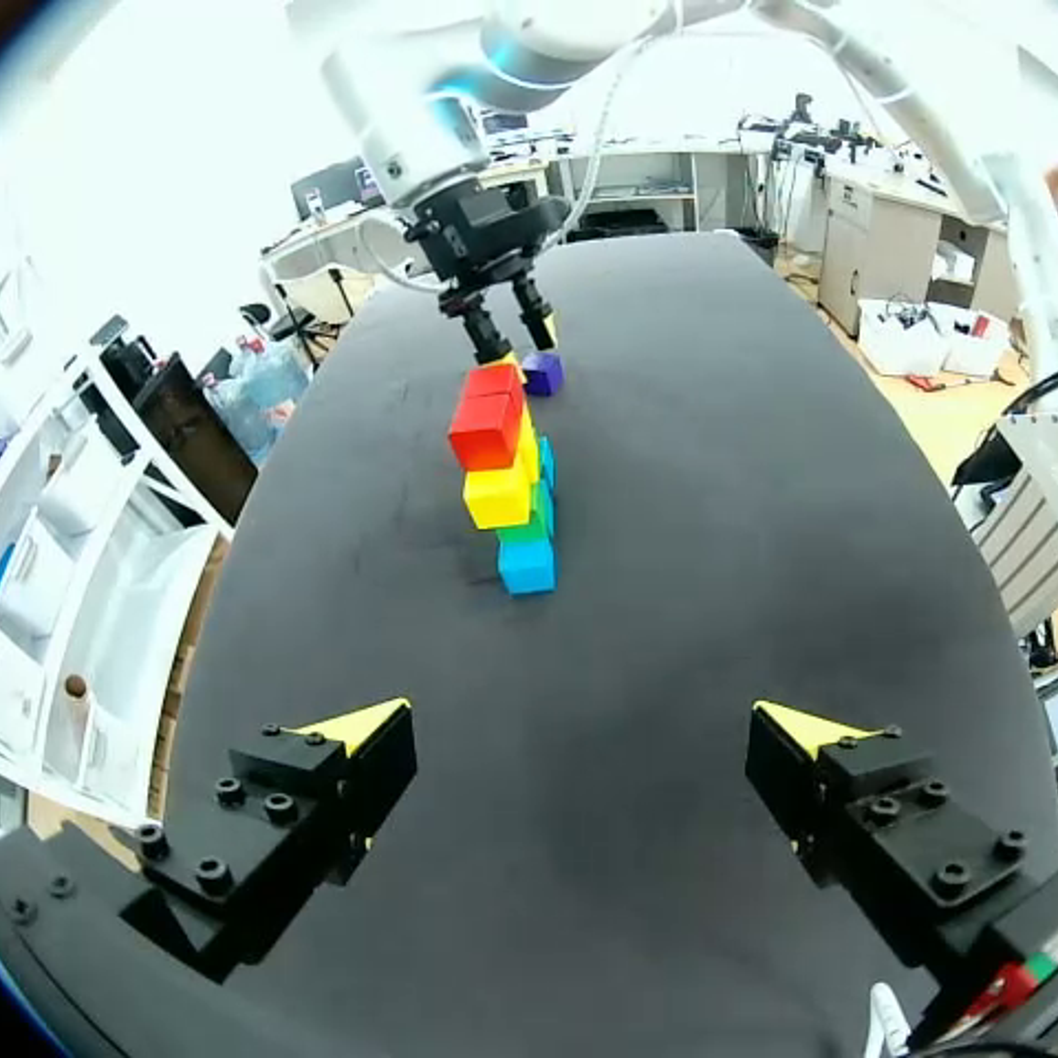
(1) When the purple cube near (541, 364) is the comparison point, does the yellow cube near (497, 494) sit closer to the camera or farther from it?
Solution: closer
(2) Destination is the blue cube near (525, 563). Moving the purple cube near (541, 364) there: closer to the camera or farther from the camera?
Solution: closer
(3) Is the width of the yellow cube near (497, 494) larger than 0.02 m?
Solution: yes
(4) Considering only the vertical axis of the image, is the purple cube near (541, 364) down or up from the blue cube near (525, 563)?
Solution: up
